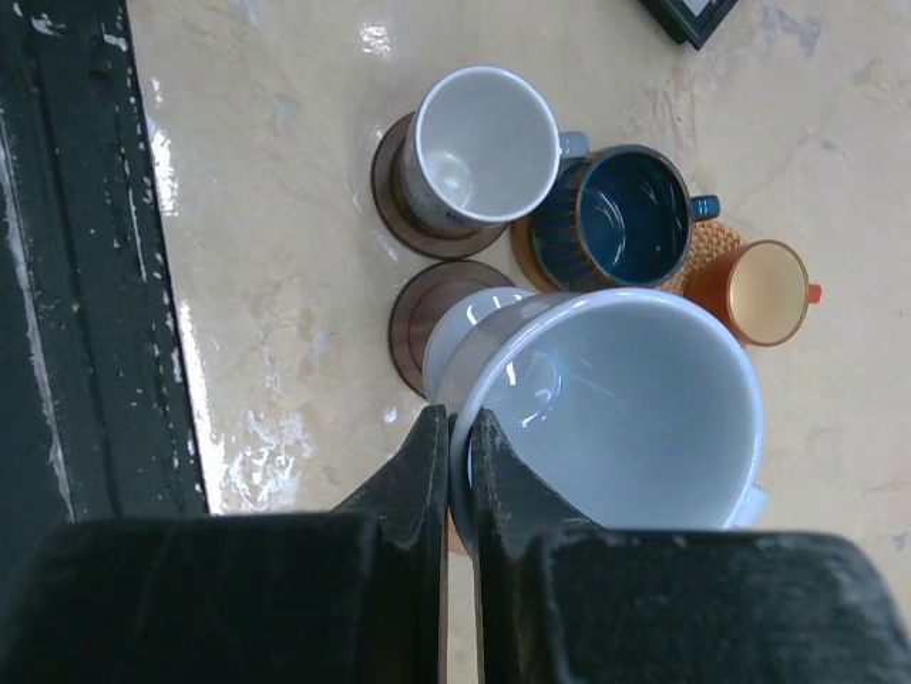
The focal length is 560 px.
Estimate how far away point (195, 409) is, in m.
0.304
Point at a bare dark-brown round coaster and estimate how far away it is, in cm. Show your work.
Pixel: (441, 285)
Edge pixels: (394, 365), (477, 262)
Span in pixels = √((477 − 394)² + (365 − 262)²) = 132 px
Actual span ≈ 8.0 cm
Depth = focal length × actual span / span in pixels = 560 × 8.0 / 132 = 33.9 cm
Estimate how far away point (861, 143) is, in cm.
43.4
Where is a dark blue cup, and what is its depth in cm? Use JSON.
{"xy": [612, 227], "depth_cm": 35.9}
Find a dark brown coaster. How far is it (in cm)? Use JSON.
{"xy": [523, 248], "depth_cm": 34.6}
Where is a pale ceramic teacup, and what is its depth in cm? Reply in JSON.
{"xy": [621, 392], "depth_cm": 18.1}
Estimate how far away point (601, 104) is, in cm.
36.6
